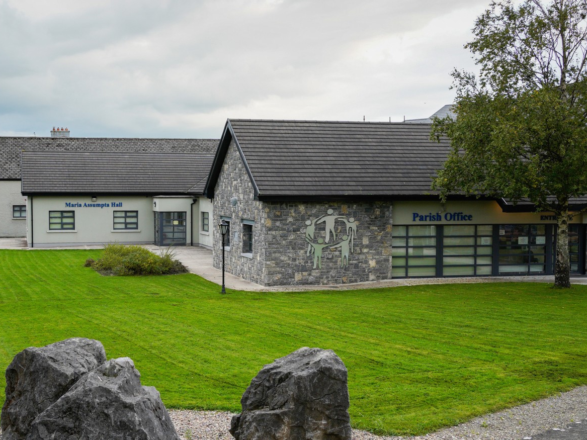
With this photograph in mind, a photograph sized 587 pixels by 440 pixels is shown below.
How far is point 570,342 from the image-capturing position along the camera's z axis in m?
13.1

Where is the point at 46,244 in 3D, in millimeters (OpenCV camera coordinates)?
(-13819, 1376, 35320)

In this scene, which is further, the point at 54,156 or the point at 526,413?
the point at 54,156

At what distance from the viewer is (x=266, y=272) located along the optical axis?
20893 millimetres

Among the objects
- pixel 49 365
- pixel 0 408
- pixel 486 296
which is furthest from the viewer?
pixel 486 296

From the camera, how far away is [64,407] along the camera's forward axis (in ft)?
19.4

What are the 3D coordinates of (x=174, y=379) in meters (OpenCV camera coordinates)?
(-1.87, 2.51, 9.94)

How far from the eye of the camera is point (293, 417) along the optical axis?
654cm

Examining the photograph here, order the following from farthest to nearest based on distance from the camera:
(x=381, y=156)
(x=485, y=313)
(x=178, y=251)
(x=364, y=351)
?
(x=178, y=251) → (x=381, y=156) → (x=485, y=313) → (x=364, y=351)

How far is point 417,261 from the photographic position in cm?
2303

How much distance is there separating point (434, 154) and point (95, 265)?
1432 cm

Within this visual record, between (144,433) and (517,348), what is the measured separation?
8.81m

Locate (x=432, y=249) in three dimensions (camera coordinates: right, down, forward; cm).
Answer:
(512, 107, 2320)

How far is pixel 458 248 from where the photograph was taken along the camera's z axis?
23.5 meters

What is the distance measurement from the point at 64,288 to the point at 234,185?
23.5 feet

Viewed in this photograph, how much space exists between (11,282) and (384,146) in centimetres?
1436

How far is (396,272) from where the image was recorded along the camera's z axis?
74.7ft

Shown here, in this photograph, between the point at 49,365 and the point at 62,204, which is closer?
the point at 49,365

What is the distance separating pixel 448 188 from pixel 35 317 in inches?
524

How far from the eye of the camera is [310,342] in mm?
12616

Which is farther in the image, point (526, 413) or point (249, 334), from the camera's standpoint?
point (249, 334)

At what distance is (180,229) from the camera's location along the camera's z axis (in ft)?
120

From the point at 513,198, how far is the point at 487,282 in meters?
3.60
